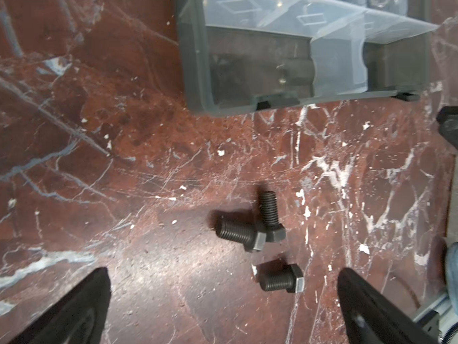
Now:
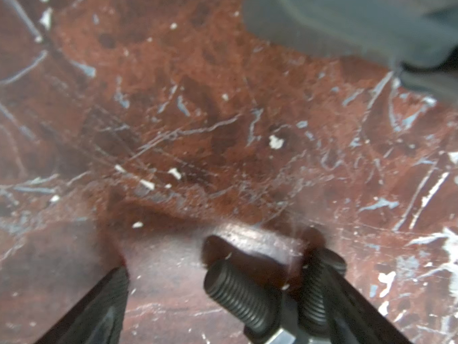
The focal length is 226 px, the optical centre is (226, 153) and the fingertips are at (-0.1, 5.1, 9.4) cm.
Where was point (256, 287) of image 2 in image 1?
[241, 223]
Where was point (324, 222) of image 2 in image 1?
[258, 179]
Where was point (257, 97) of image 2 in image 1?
[205, 137]
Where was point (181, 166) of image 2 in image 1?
[184, 182]
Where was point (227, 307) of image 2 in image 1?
[231, 238]
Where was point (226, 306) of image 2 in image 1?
[230, 238]
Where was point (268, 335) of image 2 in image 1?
[254, 241]
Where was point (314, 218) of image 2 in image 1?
[253, 179]
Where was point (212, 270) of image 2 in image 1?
[217, 226]
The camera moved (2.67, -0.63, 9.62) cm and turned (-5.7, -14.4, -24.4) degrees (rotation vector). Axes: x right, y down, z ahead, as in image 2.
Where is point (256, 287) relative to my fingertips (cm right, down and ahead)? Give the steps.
Same point in image 1: (241, 223)
Lens distortion: small
With the camera's turn undone = (241, 223) rotated by (5.7, 14.4, 24.4) degrees = (271, 213)
Disparity in y = 213 − 287 = -74 px
Pixels from centre = 213 − 153 = 60 px
Depth = (focal length × move down − pixels from centre × move ahead) ÷ disparity = (226 × (-0.63) − 60 × 9.62) ÷ (-74) = (-142.38 − 577.2) ÷ (-74) = -719.58 ÷ (-74) = 9.7 cm
Right of the camera ≈ 1.3 cm
Down from the camera ≈ 5.4 cm
Offset = (right, down, depth) − fingertips = (1.3, 5.4, 9.7) − (-0.1, 5.1, 9.4) = (1.4, 0.3, 0.3) cm
Between the fingers? yes
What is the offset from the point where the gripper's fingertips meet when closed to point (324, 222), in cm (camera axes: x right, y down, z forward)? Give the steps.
Same point in image 1: (258, 179)
Lens distortion: small
With the camera's turn undone = (258, 179) rotated by (5.7, 14.4, 24.4) degrees = (307, 182)
Disparity in y = 182 − 222 = -40 px
Pixels from centre = 182 − 153 = 29 px
Depth = (focal length × move down − pixels from centre × move ahead) ÷ disparity = (226 × (-0.63) − 29 × 9.62) ÷ (-40) = (-142.38 − 278.98) ÷ (-40) = -421.36 ÷ (-40) = 10.5 cm
Right of the camera ≈ 4.5 cm
Down from the camera ≈ 3.0 cm
Offset = (right, down, depth) − fingertips = (4.5, 3.0, 10.5) − (-0.1, 5.1, 9.4) = (4.6, -2.1, 1.1) cm
Between the fingers? no
